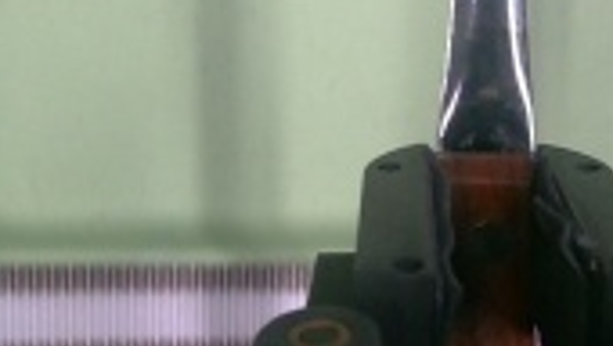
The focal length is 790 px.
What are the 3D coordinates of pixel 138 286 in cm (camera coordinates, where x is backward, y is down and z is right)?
(-18.3, 2.5, -3.7)

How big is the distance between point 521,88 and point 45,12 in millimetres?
116

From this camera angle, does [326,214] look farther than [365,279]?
Yes

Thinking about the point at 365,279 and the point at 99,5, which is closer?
the point at 365,279

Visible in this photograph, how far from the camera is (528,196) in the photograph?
0.087 metres

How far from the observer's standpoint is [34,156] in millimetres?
178

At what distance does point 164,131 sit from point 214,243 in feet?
0.089

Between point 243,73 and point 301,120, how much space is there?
0.053 feet

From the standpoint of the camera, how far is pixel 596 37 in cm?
17.5

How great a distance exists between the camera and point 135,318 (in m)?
0.183

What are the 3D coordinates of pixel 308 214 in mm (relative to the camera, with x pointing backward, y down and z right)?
(-179, 9, 1)

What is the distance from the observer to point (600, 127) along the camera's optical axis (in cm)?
17.7

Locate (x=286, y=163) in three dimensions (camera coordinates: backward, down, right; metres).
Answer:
(-0.178, -0.002, -0.004)

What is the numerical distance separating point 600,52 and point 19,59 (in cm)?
12.9

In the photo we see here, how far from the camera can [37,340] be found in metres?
0.183

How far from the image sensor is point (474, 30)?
9.9 centimetres

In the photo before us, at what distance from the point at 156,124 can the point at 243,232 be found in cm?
3.0

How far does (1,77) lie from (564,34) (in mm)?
124

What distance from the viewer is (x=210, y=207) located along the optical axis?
7.07 inches

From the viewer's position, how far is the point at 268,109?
6.96 inches
